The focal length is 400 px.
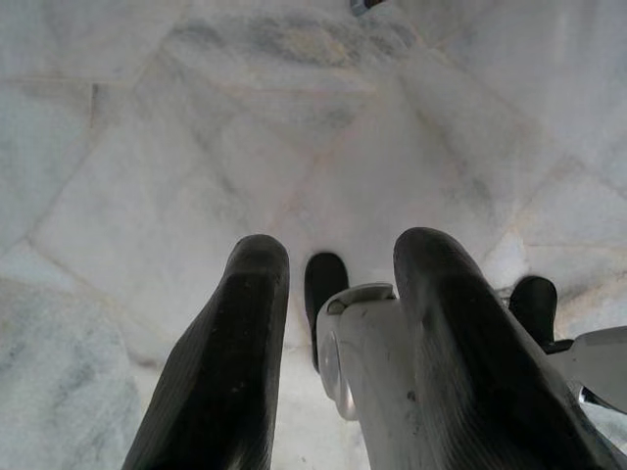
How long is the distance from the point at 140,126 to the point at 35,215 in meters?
0.23

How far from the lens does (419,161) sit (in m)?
0.65

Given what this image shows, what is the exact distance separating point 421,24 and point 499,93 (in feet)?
0.55

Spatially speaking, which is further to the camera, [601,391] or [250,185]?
[250,185]

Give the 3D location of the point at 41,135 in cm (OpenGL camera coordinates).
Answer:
(-45.7, 16.2, -65.9)

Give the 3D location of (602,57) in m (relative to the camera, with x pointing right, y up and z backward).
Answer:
(0.468, 0.286, -0.646)

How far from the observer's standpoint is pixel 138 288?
0.66 metres

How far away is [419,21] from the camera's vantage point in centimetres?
64.4

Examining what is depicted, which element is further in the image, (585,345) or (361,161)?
(361,161)

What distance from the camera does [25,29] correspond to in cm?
65.8

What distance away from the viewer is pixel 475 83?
25.41 inches

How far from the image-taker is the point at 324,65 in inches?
25.49

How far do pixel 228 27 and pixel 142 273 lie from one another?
42.9 cm

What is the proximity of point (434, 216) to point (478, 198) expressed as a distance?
0.08 m

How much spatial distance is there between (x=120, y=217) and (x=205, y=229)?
144mm

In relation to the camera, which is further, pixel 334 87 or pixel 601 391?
pixel 334 87

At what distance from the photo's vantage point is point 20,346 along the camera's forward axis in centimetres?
66.6

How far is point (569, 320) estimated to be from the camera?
0.65 metres

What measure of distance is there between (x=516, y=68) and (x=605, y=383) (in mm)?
489

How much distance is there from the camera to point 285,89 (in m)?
0.65

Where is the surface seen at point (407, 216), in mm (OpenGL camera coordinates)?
(148, 26, -650)
